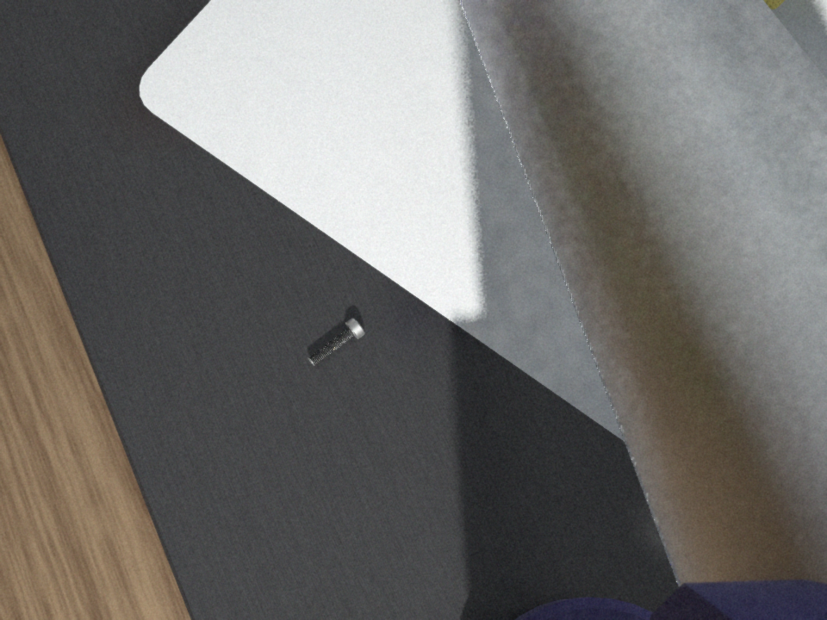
Estimate depth: point (50, 350). Answer in inches. A rough figure will do.

~46 in

Depth check: which is nearer the camera, the bolt at (338, 341) or point (40, 527)?

the bolt at (338, 341)

Which of point (523, 65) and point (669, 434) is at the front, depth-wise?

point (669, 434)

Which one is deeper in the image, point (693, 70) or point (542, 237)?

point (542, 237)

What is the distance between point (693, 70) and the bolt at (338, 341), measured point to point (inches)? A rough figure will do.

~12 in

Estimate the distance between the camera and point (358, 337). Answer in inches. A rough figure will do.

~17 in

